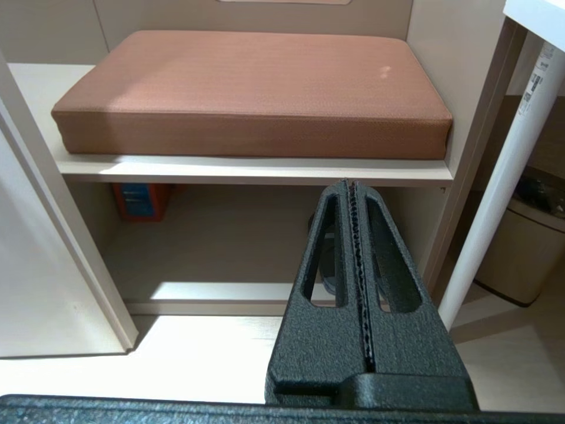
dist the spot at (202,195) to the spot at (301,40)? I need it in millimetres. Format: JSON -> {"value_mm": 508}
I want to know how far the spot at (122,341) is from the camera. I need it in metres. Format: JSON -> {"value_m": 0.818}
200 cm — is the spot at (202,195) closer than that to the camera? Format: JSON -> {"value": true}
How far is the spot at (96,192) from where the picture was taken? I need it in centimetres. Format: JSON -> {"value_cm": 93.2}
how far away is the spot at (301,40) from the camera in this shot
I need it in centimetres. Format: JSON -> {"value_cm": 88.5}
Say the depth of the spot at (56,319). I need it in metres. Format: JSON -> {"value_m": 0.763}
